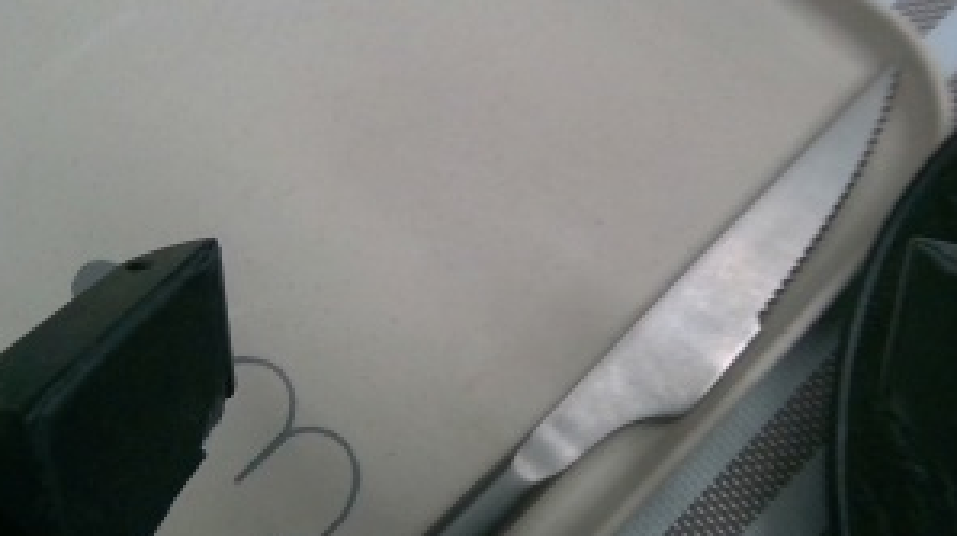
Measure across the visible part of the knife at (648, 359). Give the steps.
Actual size ≈ 2.1 cm
Edge pixels: (624, 335), (693, 403)
Size in pixels = √((693 - 624)² + (403 - 335)²) = 97 px
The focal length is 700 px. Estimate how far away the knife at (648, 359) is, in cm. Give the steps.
Distance = focal length × actual size / size in pixels = 700 × 2.1 / 97 = 15.2 cm
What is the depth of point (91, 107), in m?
0.187
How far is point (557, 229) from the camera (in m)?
0.168
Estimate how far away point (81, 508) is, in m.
0.063
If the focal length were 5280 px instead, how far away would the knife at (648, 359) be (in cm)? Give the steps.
Distance = focal length × actual size / size in pixels = 5280 × 2.1 / 97 = 114.3 cm
